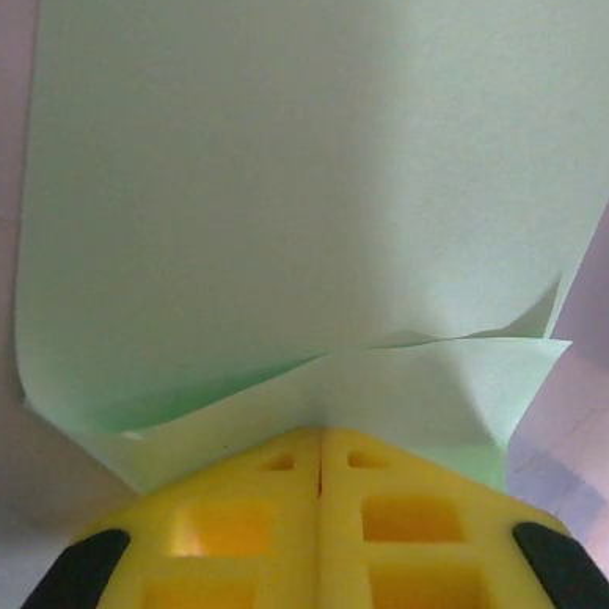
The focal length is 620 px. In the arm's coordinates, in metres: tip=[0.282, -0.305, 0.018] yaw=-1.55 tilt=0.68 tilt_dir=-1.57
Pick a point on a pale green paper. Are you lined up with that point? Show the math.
Pale green paper: at (342, 90)
Spot straight below the gripper: (317, 458)
Offset right in the image ≈ 0.003 m
Offset up in the image ≈ 0.056 m
Image right, in the arm's axes = (cos(yaw), sin(yaw)) = (cos(-1.55), sin(-1.55)) = (0.021, -1.000)
Image up, in the arm's axes = (-sin(yaw), cos(yaw)) = (1.000, 0.021)
Move = offset right × image right + offset up × image up = 0.003 × (0.021, -1.000) + 0.056 × (1.000, 0.021) = (0.056, -0.002) m
Goal = tip + move = (0.282, -0.305) + (0.056, -0.002) = (0.338, -0.307) m
Length of the move = √(0.056² + (-0.002)²) = 0.056 m
Lined up (within 0.02 m)? 0.056 ≥ 0.02, so no
